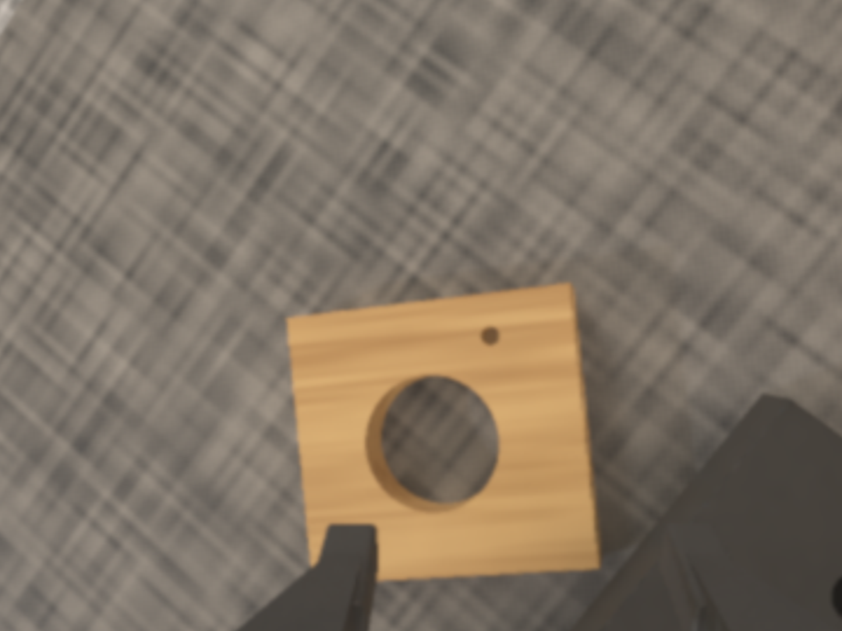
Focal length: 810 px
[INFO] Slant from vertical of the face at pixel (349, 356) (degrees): 90 degrees
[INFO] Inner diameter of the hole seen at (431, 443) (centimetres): 4 centimeters
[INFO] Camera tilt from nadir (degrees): 15 degrees
